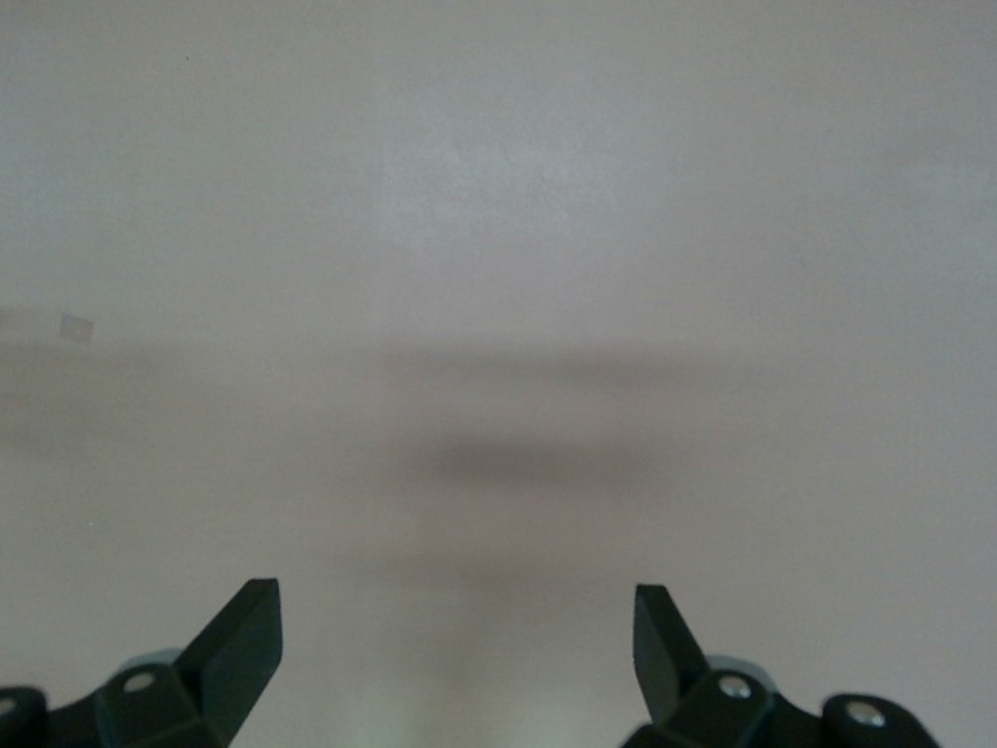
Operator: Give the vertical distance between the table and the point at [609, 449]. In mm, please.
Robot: 0 mm.
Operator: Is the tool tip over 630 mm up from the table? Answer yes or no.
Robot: No.
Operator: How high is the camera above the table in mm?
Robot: 545 mm.
